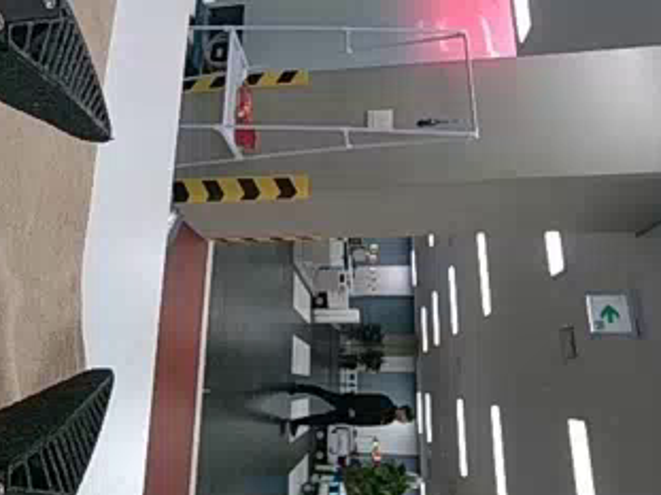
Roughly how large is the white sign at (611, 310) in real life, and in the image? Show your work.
Real size ≈ 23.0 cm
Endpoints: (611, 294), (611, 332)
Size in pixels = 332 - 294 = 38 px
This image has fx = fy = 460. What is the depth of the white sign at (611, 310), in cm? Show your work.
Depth = focal length · real size / size in pixels = 460 · 23.0 / 38 = 278.4 cm
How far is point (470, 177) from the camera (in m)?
2.15
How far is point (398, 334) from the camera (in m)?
13.89
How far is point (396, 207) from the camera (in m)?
2.47
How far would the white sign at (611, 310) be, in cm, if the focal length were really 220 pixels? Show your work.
Depth = focal length · real size / size in pixels = 220 · 23.0 / 38 = 133.2 cm
